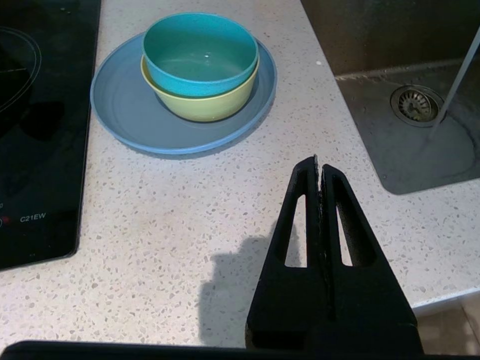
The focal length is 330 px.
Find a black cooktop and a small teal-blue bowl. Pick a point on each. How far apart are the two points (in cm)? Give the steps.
Black cooktop: pixel (29, 36), depth ≈ 41.1 cm
Small teal-blue bowl: pixel (200, 48), depth ≈ 37.4 cm
Offset in the image plane ≈ 22.9 cm
Depth offset = 41.1 − 37.4 = 3.7 cm
Straight-line distance = √(offset in the image plane² + depth offset²) = √(22.9² + 3.7²) = 23.2 cm
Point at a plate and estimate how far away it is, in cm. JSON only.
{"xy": [133, 115], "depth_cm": 34.6}
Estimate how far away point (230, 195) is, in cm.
31.3
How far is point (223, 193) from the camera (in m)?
0.314
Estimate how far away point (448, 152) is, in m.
0.641
